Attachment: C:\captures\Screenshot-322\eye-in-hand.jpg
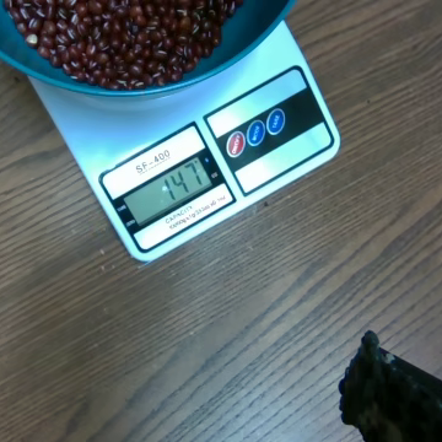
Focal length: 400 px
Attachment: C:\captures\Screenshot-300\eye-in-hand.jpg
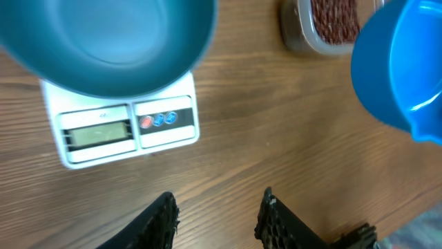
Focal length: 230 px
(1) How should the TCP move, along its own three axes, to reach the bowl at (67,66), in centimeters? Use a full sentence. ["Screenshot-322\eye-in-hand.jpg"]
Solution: My fingers reach the bowl at (67,66) once I move 5.0 centimeters to the left, 5.4 centimeters up and 15.0 centimeters forward.
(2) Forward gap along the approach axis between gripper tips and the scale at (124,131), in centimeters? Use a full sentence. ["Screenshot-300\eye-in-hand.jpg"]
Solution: The fingertips would draw level with the scale at (124,131) after a forward move of 15.2 centimeters.
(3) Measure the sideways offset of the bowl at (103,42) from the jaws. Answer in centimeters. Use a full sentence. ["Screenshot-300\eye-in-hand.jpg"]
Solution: With respect to the gripper tips, the lateral displacement of the bowl at (103,42) is 11.6 centimeters to the left.
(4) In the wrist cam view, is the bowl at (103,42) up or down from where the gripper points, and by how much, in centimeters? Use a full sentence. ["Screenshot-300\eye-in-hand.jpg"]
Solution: To bring the jaws onto the bowl at (103,42) vertically in the wrist view, the gripper should travel 4.9 centimeters up.
